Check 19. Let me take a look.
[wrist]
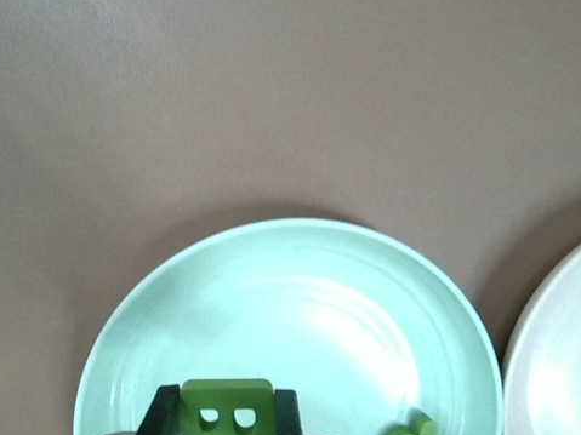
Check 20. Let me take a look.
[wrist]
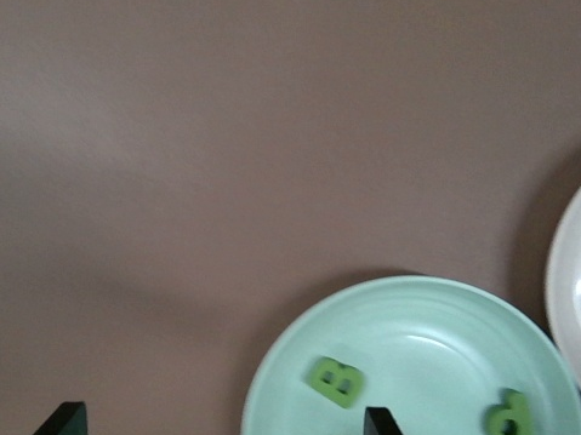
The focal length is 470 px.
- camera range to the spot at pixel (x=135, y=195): 301 mm.
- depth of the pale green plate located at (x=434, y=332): 292 mm.
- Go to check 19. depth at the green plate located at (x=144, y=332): 209 mm.
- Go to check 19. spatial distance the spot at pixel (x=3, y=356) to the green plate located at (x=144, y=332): 73 mm.
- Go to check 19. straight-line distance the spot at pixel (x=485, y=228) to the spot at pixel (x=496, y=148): 40 mm.
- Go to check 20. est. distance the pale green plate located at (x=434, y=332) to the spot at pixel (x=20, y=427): 279 mm.
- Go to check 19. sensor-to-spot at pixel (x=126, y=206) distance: 218 mm.
